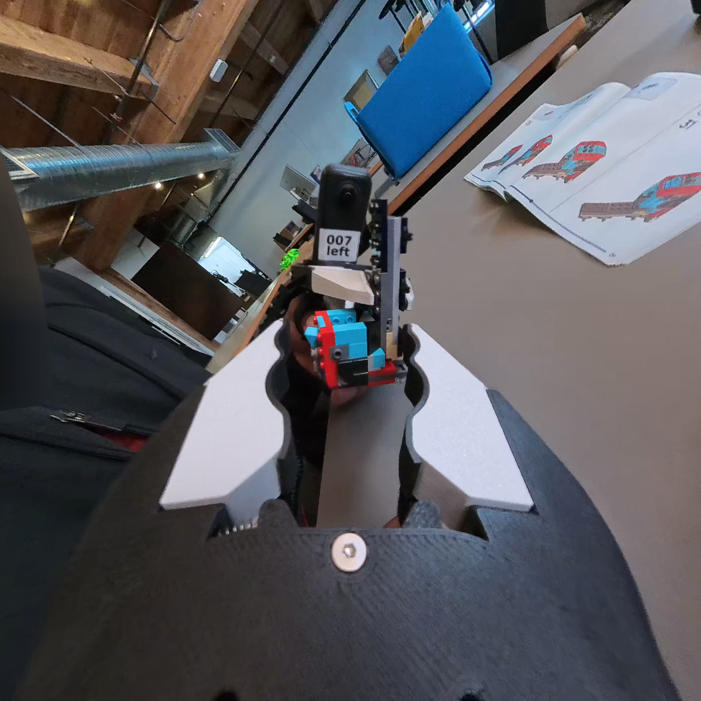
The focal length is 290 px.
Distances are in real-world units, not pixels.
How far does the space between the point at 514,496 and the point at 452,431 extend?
20mm

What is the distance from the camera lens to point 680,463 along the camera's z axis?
0.369 feet

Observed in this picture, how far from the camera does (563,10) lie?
9.241 feet

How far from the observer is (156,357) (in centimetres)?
32.6

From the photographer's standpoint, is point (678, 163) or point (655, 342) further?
point (678, 163)

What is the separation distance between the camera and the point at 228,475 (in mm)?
66

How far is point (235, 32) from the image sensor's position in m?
3.510

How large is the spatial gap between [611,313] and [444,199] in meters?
0.396

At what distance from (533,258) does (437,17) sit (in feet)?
3.668

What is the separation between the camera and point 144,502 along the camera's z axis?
0.199ft

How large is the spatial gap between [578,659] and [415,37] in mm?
1468

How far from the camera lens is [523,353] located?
0.640 feet

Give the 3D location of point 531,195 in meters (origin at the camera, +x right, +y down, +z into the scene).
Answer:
(0.170, -0.146, 0.276)

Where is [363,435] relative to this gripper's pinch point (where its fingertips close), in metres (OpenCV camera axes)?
(0.013, 0.091, 0.111)

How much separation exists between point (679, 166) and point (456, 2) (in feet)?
11.918

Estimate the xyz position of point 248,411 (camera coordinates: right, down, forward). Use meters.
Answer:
(-0.029, 0.017, 0.083)

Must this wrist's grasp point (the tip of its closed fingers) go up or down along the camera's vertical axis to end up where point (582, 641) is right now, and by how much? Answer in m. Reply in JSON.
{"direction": "down", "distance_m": 0.056}

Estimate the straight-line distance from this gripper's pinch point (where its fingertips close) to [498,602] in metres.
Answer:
0.123

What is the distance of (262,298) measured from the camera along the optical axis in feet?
7.982

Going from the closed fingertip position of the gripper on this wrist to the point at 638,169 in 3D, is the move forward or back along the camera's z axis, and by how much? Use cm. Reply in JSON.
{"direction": "forward", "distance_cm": 6.4}

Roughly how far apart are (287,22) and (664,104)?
6879mm

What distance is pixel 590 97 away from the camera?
11.95 inches

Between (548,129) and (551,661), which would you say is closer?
(551,661)

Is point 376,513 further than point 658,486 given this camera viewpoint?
Yes

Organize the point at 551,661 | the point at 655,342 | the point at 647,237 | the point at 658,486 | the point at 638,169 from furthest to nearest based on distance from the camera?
1. the point at 638,169
2. the point at 647,237
3. the point at 655,342
4. the point at 658,486
5. the point at 551,661

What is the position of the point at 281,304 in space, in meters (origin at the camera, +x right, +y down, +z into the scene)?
(-0.530, -0.351, 2.251)

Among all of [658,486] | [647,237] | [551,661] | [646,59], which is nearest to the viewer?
[551,661]
